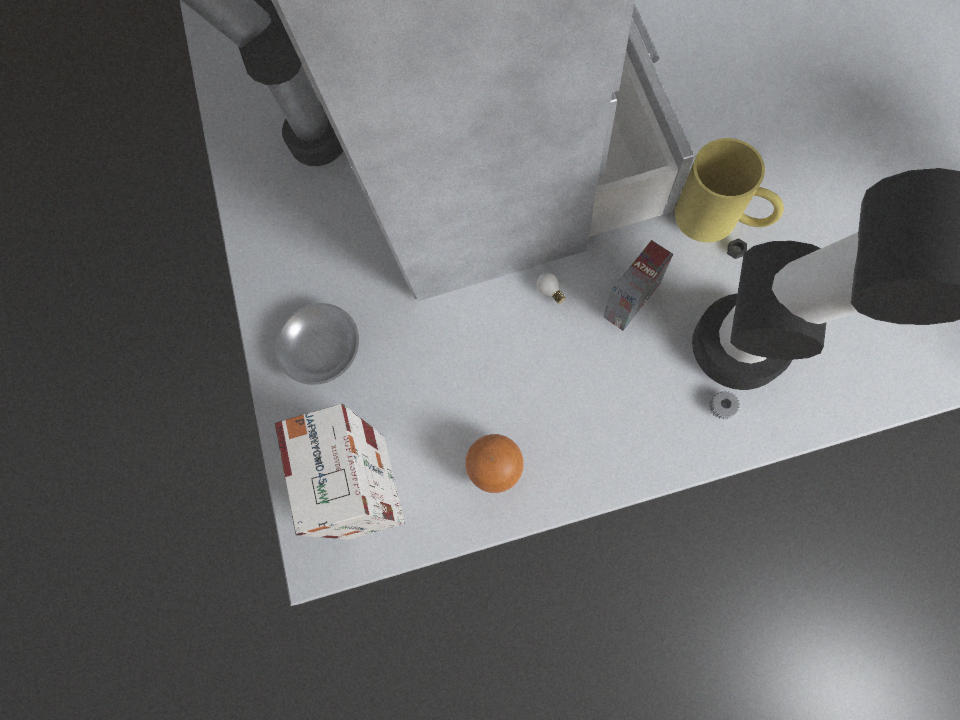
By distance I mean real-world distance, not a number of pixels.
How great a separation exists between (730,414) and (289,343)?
0.502 meters

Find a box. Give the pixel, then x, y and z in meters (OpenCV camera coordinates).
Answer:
(337, 475), at (-0.122, 0.099, 0.564)

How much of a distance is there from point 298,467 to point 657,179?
466mm

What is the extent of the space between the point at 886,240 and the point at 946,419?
1.287m

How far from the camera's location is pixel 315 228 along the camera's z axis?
82.7 cm

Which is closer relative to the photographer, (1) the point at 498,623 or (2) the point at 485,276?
(2) the point at 485,276

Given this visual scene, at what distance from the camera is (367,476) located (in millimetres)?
599

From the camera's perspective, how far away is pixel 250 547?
59.97 inches

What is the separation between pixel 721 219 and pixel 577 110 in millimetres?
276

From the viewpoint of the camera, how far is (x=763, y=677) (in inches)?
53.58

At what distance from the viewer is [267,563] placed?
1.510 m

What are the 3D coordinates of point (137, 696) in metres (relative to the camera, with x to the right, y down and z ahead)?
(-0.753, 0.740, 1.452)

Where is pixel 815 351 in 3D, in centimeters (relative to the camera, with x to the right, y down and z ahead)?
(30.1, -0.8, 59.2)

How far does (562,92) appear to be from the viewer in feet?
1.645

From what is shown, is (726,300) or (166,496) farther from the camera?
(166,496)

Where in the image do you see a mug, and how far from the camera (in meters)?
(726, 178), 0.763 meters

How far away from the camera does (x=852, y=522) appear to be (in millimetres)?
1431

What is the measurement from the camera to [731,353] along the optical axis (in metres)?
0.696
